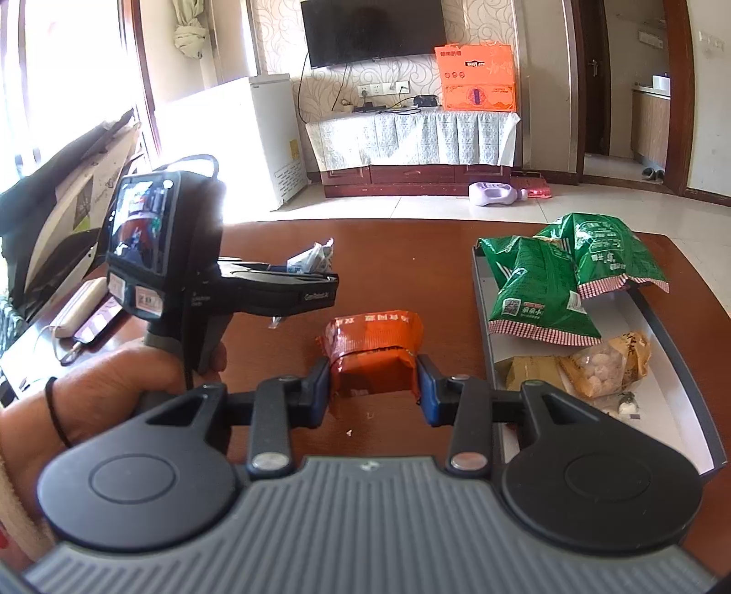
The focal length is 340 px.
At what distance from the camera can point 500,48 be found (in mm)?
1320

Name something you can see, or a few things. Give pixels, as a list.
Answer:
- orange snack pack (373, 352)
- window (69, 92)
- grey tray (681, 368)

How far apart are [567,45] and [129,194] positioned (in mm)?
2375

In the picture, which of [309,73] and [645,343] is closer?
[645,343]

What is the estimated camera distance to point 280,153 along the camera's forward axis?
2.04 m

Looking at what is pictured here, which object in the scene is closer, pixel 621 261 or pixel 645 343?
pixel 645 343

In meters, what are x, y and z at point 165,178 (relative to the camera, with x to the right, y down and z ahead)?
(-0.105, -0.052, 0.144)

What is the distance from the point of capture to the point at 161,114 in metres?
1.78

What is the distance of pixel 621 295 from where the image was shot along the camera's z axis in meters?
0.30

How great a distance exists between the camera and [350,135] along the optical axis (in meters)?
1.88

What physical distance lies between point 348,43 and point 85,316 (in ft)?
7.05

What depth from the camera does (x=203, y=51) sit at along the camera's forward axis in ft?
6.51

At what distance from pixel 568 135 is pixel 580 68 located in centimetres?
48.5

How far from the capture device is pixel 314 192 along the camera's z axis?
2.34 metres

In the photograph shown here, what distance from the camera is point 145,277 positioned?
14.8 cm

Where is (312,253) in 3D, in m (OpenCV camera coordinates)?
(-0.053, -0.025, 0.305)

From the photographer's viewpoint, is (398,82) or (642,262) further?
(398,82)

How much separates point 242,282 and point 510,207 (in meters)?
1.77
